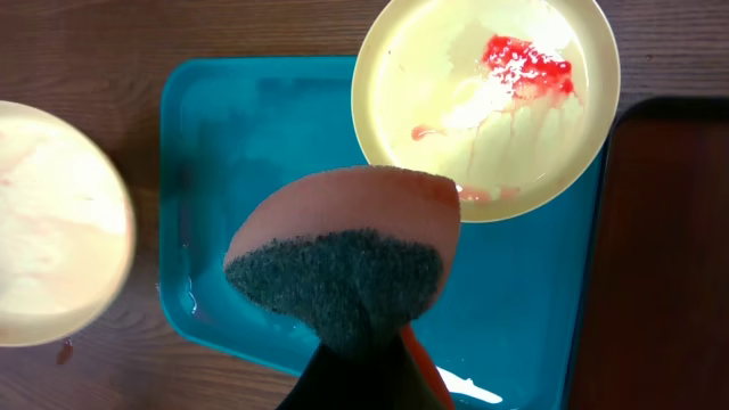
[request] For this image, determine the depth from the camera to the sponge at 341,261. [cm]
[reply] 7.6 centimetres.
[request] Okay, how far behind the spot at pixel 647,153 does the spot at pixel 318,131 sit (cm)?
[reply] 8.9 centimetres.
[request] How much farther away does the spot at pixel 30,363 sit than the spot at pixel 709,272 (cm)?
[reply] 29.9 centimetres.
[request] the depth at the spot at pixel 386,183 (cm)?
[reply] 8.4 centimetres.
